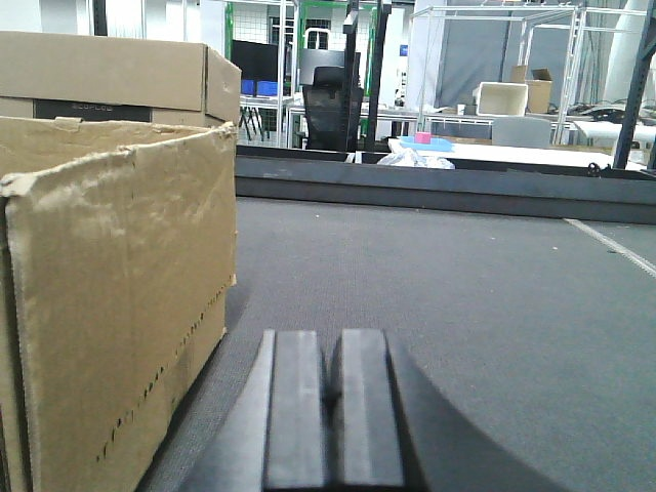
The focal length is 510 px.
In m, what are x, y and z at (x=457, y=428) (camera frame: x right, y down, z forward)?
(0.020, 0.031, 0.078)

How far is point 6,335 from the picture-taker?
6.45 inches

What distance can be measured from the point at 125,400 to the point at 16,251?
0.124 meters

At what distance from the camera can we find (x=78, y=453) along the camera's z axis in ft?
0.694

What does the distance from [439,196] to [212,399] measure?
2.456 ft

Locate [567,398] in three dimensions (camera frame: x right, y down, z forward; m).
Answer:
(0.197, 0.139, 0.416)

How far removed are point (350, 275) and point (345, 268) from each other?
0.025 metres

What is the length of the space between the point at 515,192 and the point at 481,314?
53.7 centimetres

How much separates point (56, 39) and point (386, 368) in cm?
105.4

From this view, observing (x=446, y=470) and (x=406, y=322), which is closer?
(x=446, y=470)

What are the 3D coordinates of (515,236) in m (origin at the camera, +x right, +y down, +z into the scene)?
(0.316, 0.012, 0.854)

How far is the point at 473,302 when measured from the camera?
588mm

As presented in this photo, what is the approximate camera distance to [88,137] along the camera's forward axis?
44.4 cm

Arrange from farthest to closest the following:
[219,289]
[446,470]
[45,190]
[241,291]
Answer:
[241,291] → [219,289] → [45,190] → [446,470]

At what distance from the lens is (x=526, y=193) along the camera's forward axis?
102.3cm

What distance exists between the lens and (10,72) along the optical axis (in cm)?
101.0

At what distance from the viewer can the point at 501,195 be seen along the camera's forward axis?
1.027m

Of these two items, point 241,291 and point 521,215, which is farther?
point 521,215

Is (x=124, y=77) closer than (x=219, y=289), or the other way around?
(x=219, y=289)

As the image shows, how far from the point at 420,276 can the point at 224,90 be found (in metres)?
0.640

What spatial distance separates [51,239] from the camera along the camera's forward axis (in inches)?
7.07

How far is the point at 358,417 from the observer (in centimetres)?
8.3

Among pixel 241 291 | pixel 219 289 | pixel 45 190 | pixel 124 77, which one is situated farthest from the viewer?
pixel 124 77
